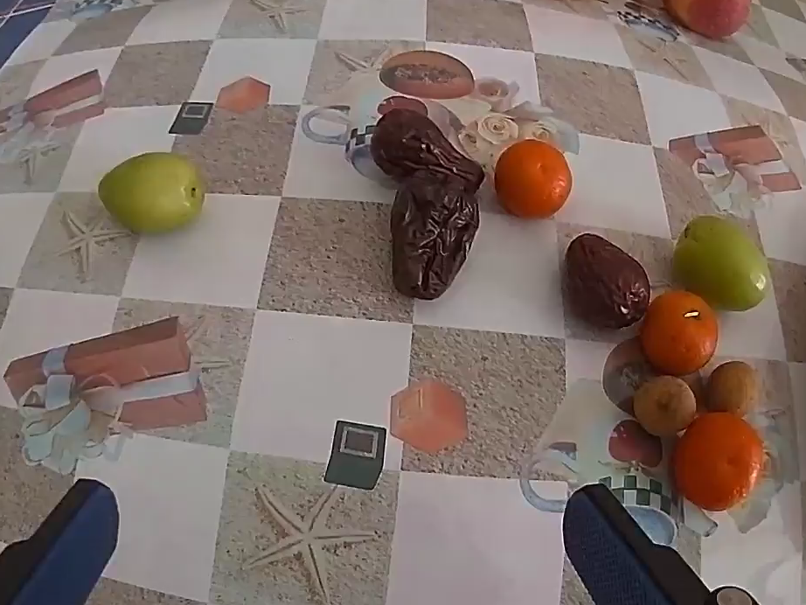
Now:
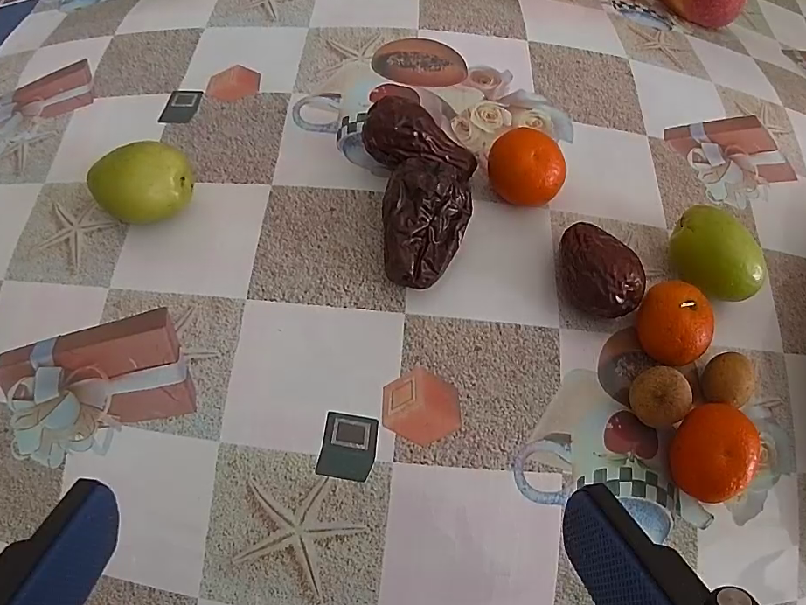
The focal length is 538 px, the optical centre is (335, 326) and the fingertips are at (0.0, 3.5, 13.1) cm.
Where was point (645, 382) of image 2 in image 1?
[650, 391]
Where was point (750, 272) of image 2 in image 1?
[754, 281]
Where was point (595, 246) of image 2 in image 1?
[601, 257]
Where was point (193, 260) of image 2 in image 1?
[204, 269]
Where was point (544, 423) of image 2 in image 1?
[549, 432]
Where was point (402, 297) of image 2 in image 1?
[410, 308]
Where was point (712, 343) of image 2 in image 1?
[716, 352]
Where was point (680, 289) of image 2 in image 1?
[684, 299]
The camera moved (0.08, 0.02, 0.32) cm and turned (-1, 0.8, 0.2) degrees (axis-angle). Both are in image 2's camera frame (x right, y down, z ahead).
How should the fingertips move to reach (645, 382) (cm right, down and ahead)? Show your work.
In image 1: (650, 391)
Lens distortion: too large to triangulate
Depth ≈ 18.0 cm
Right of the camera ≈ 11.8 cm
Down from the camera ≈ 2.2 cm
From the fingertips = (right, down, depth) - fingertips = (11.8, 2.2, 18.0) - (0.0, 3.5, 13.1) = (11.8, -1.3, 4.9) cm
If I closed now, would that point be between the fingertips? no
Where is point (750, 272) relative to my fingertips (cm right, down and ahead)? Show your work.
In image 1: (754, 281)
Lens distortion: too large to triangulate
Depth ≈ 17.9 cm
Right of the camera ≈ 17.8 cm
Down from the camera ≈ -2.3 cm
From the fingertips = (right, down, depth) - fingertips = (17.8, -2.3, 17.9) - (0.0, 3.5, 13.1) = (17.8, -5.8, 4.8) cm
If I closed now, would that point be between the fingertips? no
